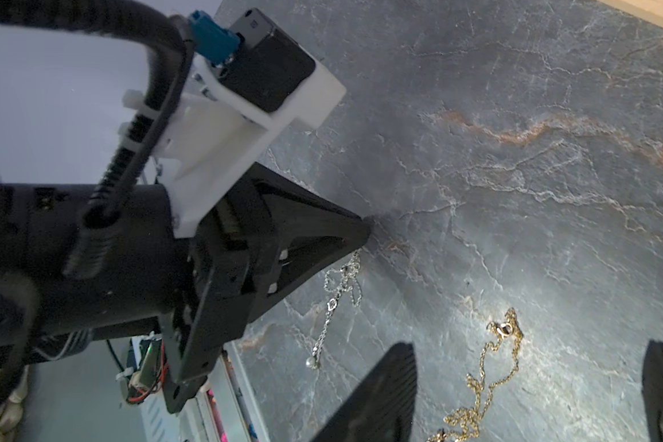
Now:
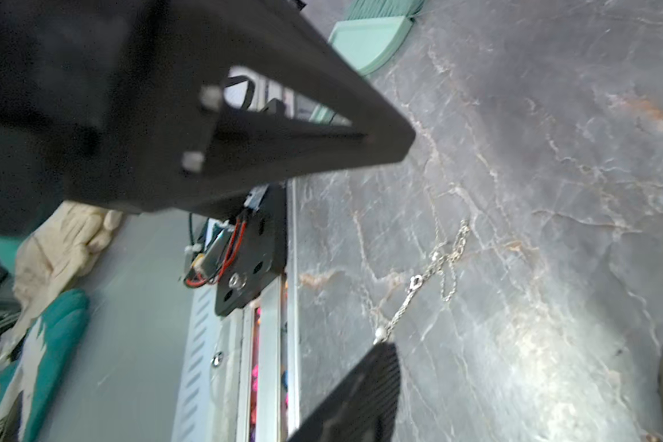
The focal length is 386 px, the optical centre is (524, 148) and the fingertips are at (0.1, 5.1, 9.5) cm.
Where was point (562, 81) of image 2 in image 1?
[398, 114]
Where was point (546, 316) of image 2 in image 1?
[423, 283]
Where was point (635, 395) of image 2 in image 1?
[482, 304]
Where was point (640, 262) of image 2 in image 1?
[469, 222]
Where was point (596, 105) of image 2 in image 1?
[423, 125]
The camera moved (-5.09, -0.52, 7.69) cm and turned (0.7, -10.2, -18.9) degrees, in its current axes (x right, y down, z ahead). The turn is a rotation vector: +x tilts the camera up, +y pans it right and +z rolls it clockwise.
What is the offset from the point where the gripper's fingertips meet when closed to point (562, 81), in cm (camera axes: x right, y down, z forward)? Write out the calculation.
Same point in image 1: (398, 114)
Lens distortion: small
Without the rotation = (398, 114) rotated by (-0.7, 10.2, 18.9) degrees = (486, 93)
Shift in x = 486 - 562 = -76 px
Pixels from centre = 486 - 524 = -38 px
Depth = (focal length * move right - pixels from centre * move ahead) / shift = (386 * (-5.09) - (-38) * 7.69) / (-76) = (-1964.74 - (-292.22)) / (-76) = -1672.52 / (-76) = 22.0 cm
Right of the camera ≈ 2.2 cm
Down from the camera ≈ -3.5 cm
From the fingertips = (right, down, depth) - fingertips = (2.2, -3.5, 22.0) - (0.1, 5.1, 9.5) = (2.1, -8.6, 12.5) cm
If I closed now, would that point be between the fingertips? no
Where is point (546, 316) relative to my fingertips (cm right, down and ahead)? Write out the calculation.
Same point in image 1: (423, 283)
Lens distortion: small
Without the rotation = (423, 283) rotated by (-0.7, 10.2, 18.9) degrees = (455, 255)
Shift in x = 455 - 546 = -91 px
Pixels from centre = 455 - 524 = -69 px
Depth = (focal length * move right - pixels from centre * move ahead) / shift = (386 * (-5.09) - (-69) * 7.69) / (-91) = (-1964.74 - (-530.61)) / (-91) = -1434.13 / (-91) = 15.8 cm
Right of the camera ≈ 0.9 cm
Down from the camera ≈ 6.4 cm
From the fingertips = (right, down, depth) - fingertips = (0.9, 6.4, 15.8) - (0.1, 5.1, 9.5) = (0.8, 1.3, 6.3) cm
If I closed now, would that point be between the fingertips? no
